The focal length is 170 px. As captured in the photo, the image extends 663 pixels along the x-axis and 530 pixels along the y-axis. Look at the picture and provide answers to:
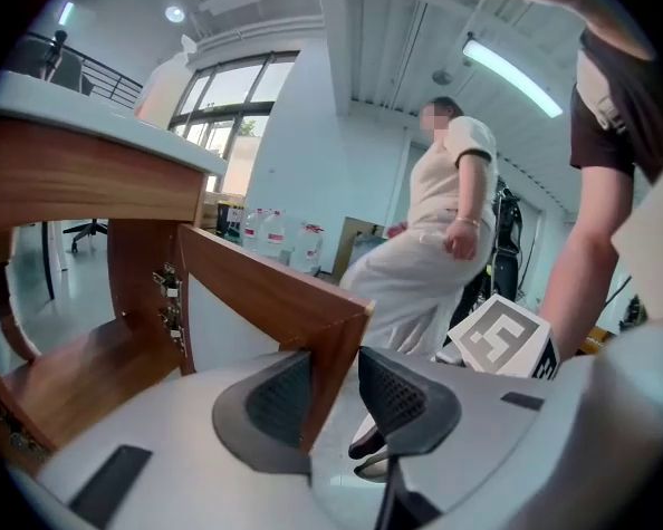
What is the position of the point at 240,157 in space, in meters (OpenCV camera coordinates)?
(-1.742, -2.054, 2.686)

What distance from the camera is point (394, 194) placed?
238.3 centimetres

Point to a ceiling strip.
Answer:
(511, 74)

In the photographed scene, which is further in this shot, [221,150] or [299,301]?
[221,150]

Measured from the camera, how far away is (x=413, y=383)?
0.202 ft

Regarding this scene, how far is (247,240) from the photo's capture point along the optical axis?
187.2 cm

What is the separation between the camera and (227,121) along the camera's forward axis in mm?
2554

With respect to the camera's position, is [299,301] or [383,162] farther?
[383,162]

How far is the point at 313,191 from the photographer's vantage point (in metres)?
2.45

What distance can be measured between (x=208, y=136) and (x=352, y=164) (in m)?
3.23

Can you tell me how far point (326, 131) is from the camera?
2261 mm

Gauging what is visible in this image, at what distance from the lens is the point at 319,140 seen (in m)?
2.29

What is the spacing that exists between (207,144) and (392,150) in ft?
12.15

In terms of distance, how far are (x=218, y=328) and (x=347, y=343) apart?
133mm

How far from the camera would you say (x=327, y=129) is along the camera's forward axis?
7.401 ft

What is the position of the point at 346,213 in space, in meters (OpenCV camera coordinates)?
(0.228, -0.778, 2.482)

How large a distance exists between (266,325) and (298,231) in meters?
1.89

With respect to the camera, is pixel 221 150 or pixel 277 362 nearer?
pixel 277 362
